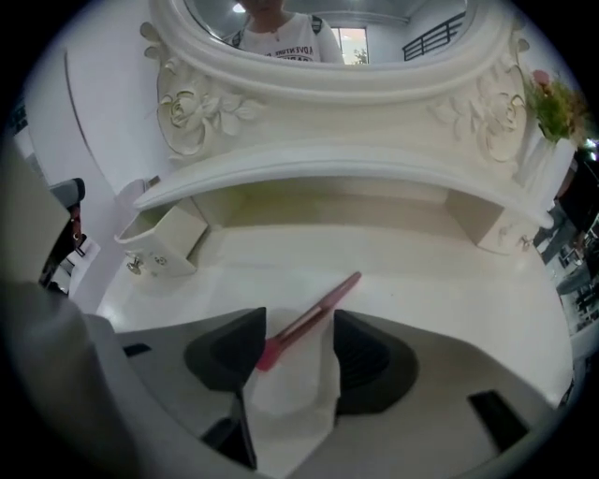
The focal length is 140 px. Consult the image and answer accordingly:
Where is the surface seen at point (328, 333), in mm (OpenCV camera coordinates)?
(21, 74, 99)

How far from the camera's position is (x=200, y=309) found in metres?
0.123

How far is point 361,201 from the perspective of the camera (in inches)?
8.03

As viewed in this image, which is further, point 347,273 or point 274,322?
point 347,273

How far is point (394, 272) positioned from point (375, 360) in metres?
0.103

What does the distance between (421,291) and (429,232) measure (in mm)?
93

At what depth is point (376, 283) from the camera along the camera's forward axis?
0.122 m

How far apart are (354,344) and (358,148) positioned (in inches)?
6.42

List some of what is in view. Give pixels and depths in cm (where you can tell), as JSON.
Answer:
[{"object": "open drawer", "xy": [165, 242]}, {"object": "pink pencil", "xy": [322, 304], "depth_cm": 11.0}, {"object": "worktop", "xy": [430, 272], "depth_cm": 11.8}]

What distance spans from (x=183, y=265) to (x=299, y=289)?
5.43 inches

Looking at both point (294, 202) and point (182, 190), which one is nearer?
point (182, 190)

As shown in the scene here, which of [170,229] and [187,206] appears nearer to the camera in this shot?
[170,229]

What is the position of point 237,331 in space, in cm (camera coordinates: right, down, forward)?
(-3.4, 4.8, 6.3)

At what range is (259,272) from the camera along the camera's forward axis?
0.479 ft

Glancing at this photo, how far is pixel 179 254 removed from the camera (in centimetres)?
12.9

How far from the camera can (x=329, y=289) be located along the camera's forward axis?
125 mm

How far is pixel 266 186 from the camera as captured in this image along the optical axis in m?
0.229

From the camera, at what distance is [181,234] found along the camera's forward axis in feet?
0.477
